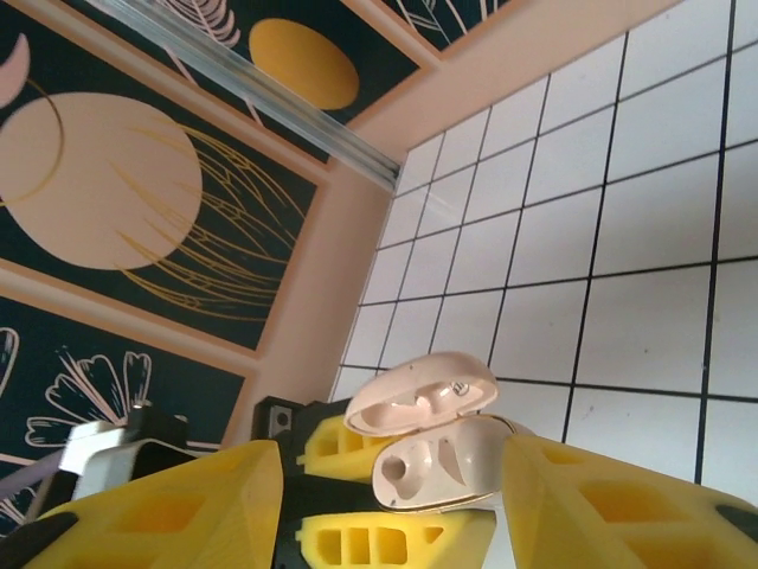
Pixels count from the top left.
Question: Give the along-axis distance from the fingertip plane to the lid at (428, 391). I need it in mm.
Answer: 40 mm more.

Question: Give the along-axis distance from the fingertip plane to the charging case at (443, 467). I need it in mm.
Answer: 27 mm more.

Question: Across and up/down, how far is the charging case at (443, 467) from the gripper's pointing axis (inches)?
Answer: It's 0.6 in to the right and 1.2 in down.

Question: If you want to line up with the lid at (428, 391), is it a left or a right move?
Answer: Easy: right.

